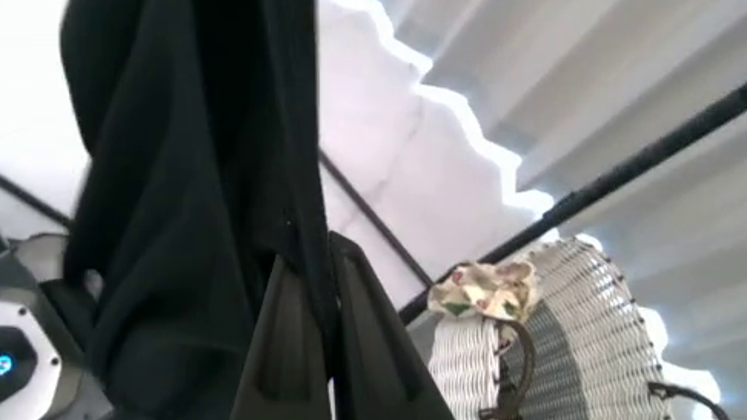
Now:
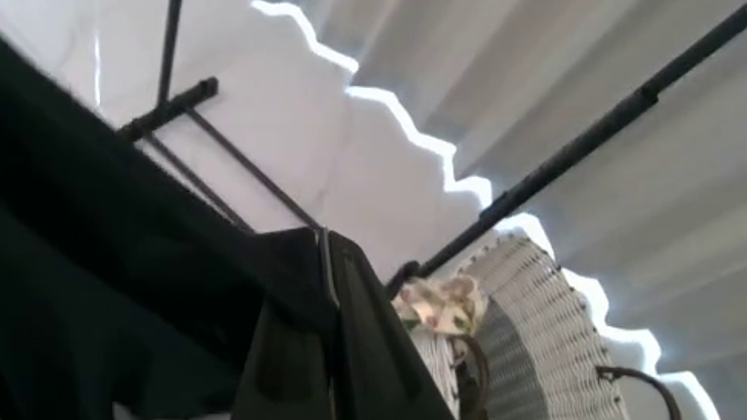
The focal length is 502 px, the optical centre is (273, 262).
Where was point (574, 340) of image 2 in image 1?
[627, 354]
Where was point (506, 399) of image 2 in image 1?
[545, 407]
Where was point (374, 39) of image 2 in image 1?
[451, 39]
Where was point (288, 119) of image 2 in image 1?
[357, 108]
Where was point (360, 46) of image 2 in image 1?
[436, 46]
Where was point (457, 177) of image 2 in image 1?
[518, 189]
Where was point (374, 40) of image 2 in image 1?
[451, 40]
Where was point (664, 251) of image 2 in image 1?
[739, 287]
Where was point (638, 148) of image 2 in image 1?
[724, 174]
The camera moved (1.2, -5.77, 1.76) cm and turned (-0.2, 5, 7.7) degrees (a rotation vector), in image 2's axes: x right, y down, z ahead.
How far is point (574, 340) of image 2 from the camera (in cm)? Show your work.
In image 1: (627, 354)
Lens distortion: small
Corrected for the turn = (627, 354) rotated by (0.2, -5, -7.7) degrees = (573, 304)
Parallax in y = 304 - 340 = -36 px
Pixels from centre = 304 - 262 = 42 px
Depth = (focal length × move down - pixels from centre × move ahead) / parallax = (502 × (-5.77) - 42 × 1.76) / (-36) = (-2896.54 - 73.92) / (-36) = -2970.46 / (-36) = 82.5 cm
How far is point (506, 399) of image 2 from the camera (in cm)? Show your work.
In image 1: (545, 407)
Lens distortion: small
Corrected for the turn = (545, 407) rotated by (0.2, -5, -7.7) degrees = (506, 366)
Parallax in y = 366 - 399 = -33 px
Pixels from centre = 366 - 262 = 104 px
Depth = (focal length × move down - pixels from centre × move ahead) / parallax = (502 × (-5.77) - 104 × 1.76) / (-33) = (-2896.54 - 183.04) / (-33) = -3079.58 / (-33) = 93.3 cm
